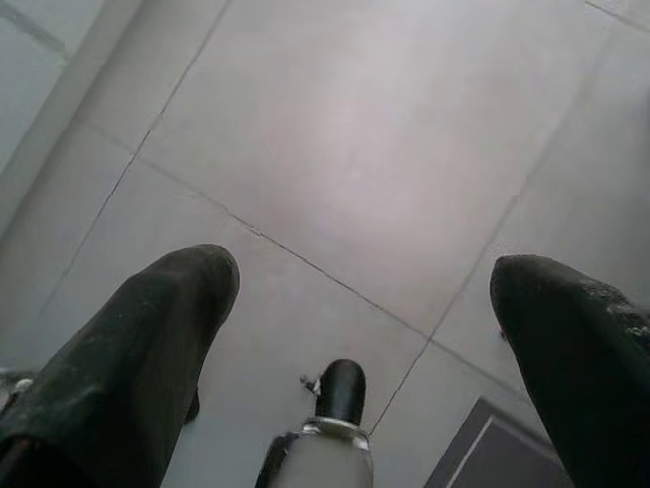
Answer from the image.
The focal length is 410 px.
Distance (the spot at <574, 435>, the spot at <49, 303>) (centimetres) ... 81.5
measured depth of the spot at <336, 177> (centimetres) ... 65.1
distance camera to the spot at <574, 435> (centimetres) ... 7.2
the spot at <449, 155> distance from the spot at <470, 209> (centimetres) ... 9.0
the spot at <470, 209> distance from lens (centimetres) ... 62.5
